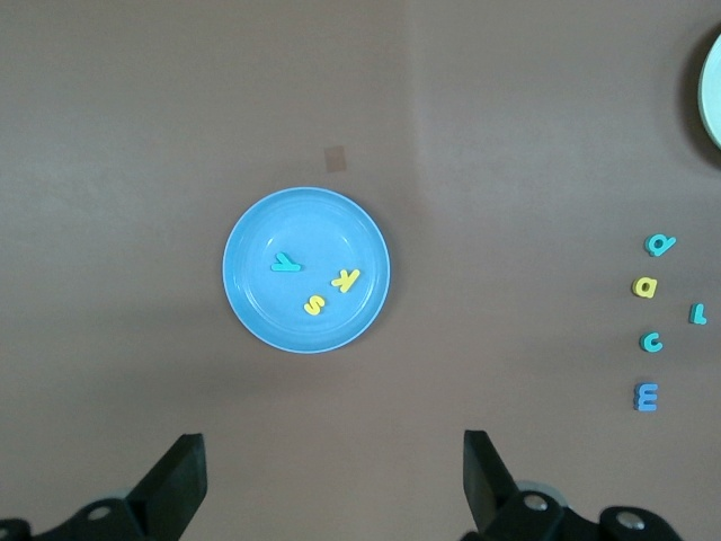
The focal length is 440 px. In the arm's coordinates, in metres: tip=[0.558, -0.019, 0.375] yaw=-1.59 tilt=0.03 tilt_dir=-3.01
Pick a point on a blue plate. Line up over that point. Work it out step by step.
Blue plate: pixel (306, 264)
Spot straight below the gripper: (354, 290)
Offset right in the image ≈ -0.058 m
Offset up in the image ≈ 0.033 m
Image right, in the arm's axes = (cos(yaw), sin(yaw)) = (cos(-1.59), sin(-1.59)) = (-0.019, -1.000)
Image up, in the arm's axes = (-sin(yaw), cos(yaw)) = (1.000, -0.019)
Move = offset right * image right + offset up * image up = -0.058 * (-0.019, -1.000) + 0.033 * (1.000, -0.019) = (0.034, 0.057) m
New position = tip + move = (0.558, -0.019) + (0.034, 0.057) = (0.592, 0.038) m
Distance to move = sqrt(0.034^2 + 0.057^2) = 0.066 m
Already lined up (within 0.02 m)? 0.066 >= 0.02, so no
